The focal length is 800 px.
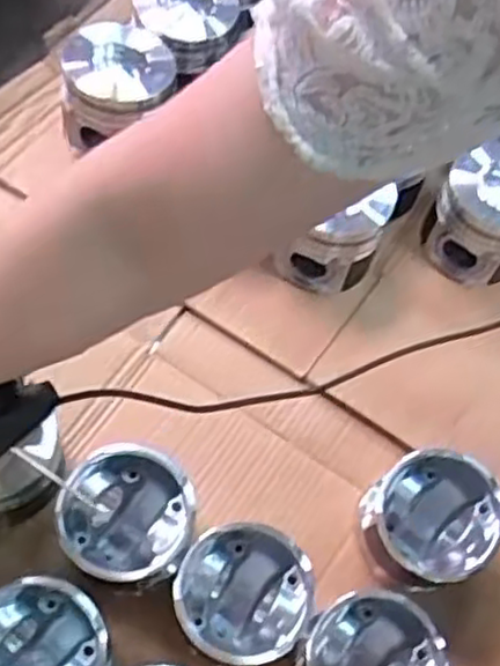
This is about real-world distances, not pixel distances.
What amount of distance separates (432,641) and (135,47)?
62.4cm

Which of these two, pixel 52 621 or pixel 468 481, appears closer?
pixel 52 621

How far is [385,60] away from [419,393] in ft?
1.870

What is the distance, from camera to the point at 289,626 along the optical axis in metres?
0.614

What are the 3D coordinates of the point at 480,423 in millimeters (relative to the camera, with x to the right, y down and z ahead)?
(234, 95, 804)

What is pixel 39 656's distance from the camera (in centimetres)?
63.5

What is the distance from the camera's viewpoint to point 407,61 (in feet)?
0.893

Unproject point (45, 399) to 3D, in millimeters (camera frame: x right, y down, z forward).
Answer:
(-127, 44, 496)

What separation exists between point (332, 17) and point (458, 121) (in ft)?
0.189

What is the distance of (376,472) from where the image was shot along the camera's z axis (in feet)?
2.568

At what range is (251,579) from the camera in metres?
0.681

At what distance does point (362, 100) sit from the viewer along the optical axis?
0.289 metres

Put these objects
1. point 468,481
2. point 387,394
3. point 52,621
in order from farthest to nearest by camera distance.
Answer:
1. point 387,394
2. point 468,481
3. point 52,621

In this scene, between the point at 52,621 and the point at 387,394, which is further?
the point at 387,394

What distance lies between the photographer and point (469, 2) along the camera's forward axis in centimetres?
25.8

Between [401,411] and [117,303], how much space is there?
47.1 cm

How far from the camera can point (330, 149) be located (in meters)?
0.303

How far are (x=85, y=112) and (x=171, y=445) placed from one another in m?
0.341

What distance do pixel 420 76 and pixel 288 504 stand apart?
55.3 cm

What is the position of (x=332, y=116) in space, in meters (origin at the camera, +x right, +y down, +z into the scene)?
(0.029, -0.073, 0.295)

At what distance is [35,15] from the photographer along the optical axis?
6.565ft

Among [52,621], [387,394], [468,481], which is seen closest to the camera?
[52,621]
